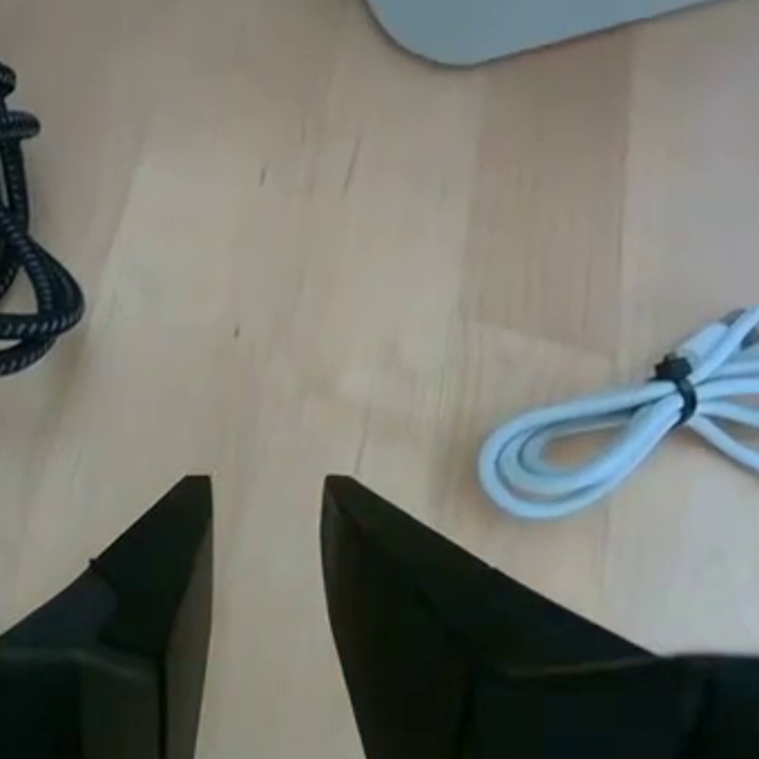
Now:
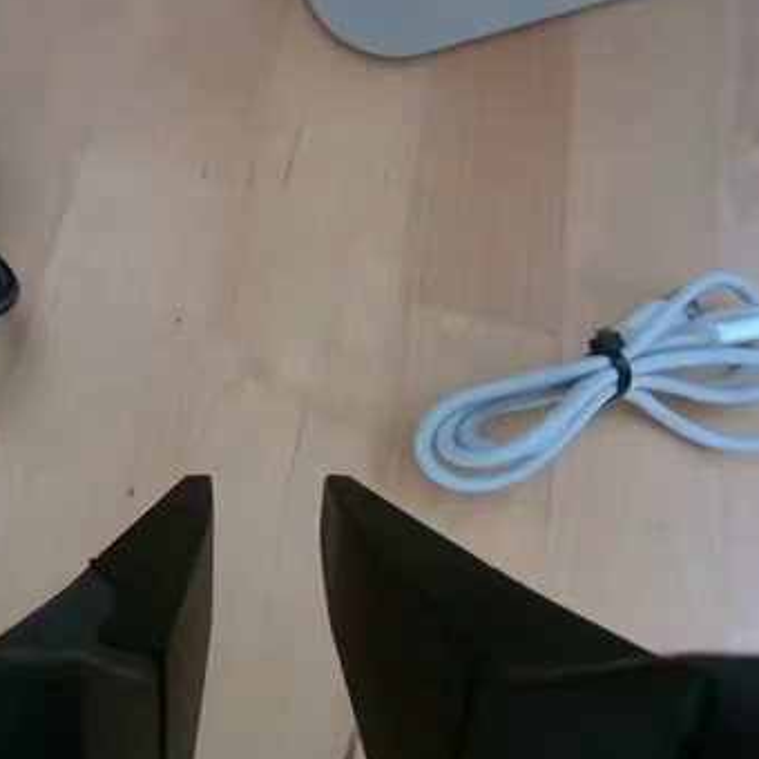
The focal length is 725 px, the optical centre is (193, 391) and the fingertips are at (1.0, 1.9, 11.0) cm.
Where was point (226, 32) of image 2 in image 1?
[283, 32]
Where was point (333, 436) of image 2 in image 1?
[393, 455]
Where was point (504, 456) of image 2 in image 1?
[569, 483]
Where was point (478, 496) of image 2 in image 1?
[540, 522]
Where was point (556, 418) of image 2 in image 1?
[621, 445]
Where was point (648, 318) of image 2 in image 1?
[711, 343]
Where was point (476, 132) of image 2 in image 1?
[534, 145]
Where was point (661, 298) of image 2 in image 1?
[720, 321]
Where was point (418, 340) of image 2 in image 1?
[477, 359]
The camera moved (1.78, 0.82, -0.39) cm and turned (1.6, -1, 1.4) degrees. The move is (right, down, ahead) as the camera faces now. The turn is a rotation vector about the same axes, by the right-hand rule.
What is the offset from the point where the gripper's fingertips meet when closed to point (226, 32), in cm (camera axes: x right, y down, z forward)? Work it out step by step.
Same point in image 1: (283, 32)
Lens distortion: small
Corrected for the turn = (283, 32) rotated by (-1.6, 1, -1.4) degrees = (286, 54)
Parallax in x = 286 - 226 = 60 px
Pixels from centre = 286 - 193 = 93 px
Depth = (focal length * move right - pixels from centre * move ahead) / parallax = (725 * 1.78 - 93 * (-0.39)) / 60 = (1290.5 - (-36.27)) / 60 = 1326.77 / 60 = 22.1 cm
Right of the camera = (x - centre x) * depth / focal length = (226 - 193) * 22.1 / 725 = 1.0 cm
Down from the camera = (y - centre y) * depth / focal length = (32 - 391) * 22.1 / 725 = -10.9 cm
From the fingertips = (right, down, depth) - fingertips = (1.0, -10.9, 22.1) - (1.0, 1.9, 11.0) = (0.0, -12.8, 11.1) cm
Between the fingers? no
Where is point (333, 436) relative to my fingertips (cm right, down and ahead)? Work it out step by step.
Same point in image 1: (393, 455)
Lens distortion: small
Corrected for the turn = (393, 455) rotated by (-1.6, 1, -1.4) degrees = (409, 471)
Parallax in x = 409 - 333 = 76 px
Pixels from centre = 409 - 193 = 216 px
Depth = (focal length * move right - pixels from centre * move ahead) / parallax = (725 * 1.78 - 216 * (-0.39)) / 76 = (1290.5 - (-84.24)) / 76 = 1374.74 / 76 = 18.1 cm
Right of the camera = (x - centre x) * depth / focal length = (333 - 193) * 18.1 / 725 = 3.5 cm
Down from the camera = (y - centre y) * depth / focal length = (436 - 391) * 18.1 / 725 = 1.1 cm
From the fingertips = (right, down, depth) - fingertips = (3.5, 1.1, 18.1) - (1.0, 1.9, 11.0) = (2.5, -0.8, 7.1) cm
Between the fingers? no
